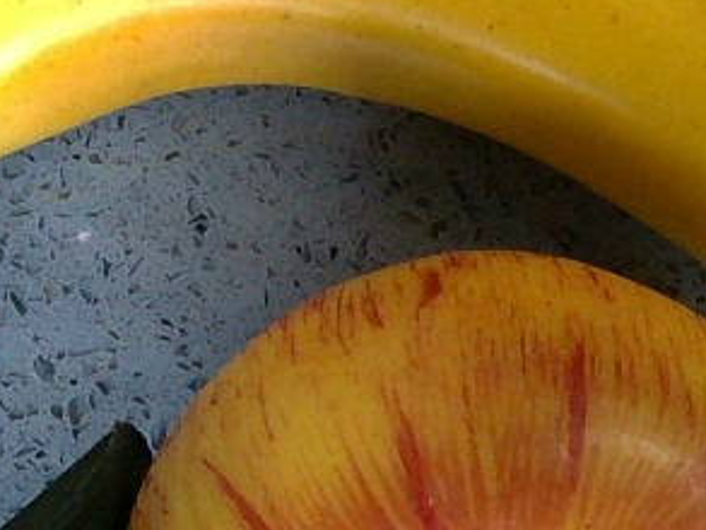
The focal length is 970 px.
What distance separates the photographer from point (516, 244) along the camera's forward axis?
0.14 metres

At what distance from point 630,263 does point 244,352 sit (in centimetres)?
7.3

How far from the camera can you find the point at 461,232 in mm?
138

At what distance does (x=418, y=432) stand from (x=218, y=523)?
0.02 metres

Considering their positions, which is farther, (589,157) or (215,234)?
(215,234)

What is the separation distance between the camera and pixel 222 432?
0.07 m

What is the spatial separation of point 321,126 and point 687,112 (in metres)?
0.06

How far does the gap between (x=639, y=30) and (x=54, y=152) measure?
0.287 feet

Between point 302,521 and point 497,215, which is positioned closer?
point 302,521

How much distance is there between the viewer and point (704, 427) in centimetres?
6.9

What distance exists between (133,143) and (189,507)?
0.273 feet

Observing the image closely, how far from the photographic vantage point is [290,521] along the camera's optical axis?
0.07 meters

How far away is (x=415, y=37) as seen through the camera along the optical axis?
4.26 inches

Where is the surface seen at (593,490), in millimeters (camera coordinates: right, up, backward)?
(17, -16, -67)

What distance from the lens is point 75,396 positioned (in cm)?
14.2

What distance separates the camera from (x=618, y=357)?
0.07m

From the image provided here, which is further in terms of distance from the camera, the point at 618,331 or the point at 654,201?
the point at 654,201

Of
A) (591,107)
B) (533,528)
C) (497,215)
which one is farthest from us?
(497,215)

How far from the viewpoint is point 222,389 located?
0.08 m

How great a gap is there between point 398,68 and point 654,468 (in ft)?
0.20

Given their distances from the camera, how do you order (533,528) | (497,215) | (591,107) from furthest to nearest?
1. (497,215)
2. (591,107)
3. (533,528)

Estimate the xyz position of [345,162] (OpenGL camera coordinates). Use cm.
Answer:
(-0.1, 1.5, -14.1)

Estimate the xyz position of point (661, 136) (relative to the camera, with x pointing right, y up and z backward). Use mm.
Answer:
(34, 14, -105)
